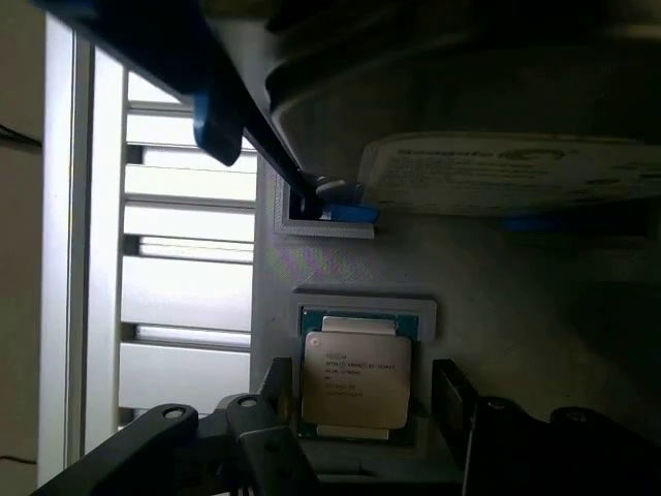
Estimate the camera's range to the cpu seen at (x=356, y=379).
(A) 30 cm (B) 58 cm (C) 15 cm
C

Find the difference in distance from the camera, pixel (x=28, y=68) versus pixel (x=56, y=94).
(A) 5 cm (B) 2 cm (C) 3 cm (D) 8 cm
D

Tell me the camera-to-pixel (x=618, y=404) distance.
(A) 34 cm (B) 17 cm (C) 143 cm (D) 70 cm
B

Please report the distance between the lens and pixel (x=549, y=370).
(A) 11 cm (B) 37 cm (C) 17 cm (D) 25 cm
C

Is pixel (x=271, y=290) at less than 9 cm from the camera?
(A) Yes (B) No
B

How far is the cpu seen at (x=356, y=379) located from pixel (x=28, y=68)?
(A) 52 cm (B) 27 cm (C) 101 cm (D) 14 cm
B

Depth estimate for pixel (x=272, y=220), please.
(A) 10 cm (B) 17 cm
B

